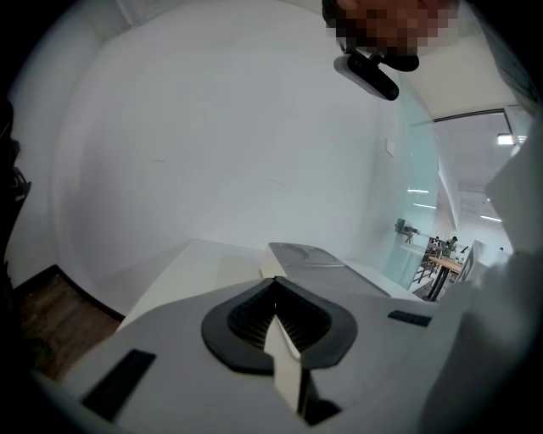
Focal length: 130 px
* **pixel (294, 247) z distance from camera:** 0.34 m
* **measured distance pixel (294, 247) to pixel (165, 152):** 0.53 m
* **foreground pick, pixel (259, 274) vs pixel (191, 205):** pixel (259, 274)
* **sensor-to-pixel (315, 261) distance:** 0.28 m
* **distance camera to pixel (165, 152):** 0.34 m
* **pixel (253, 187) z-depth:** 0.43 m
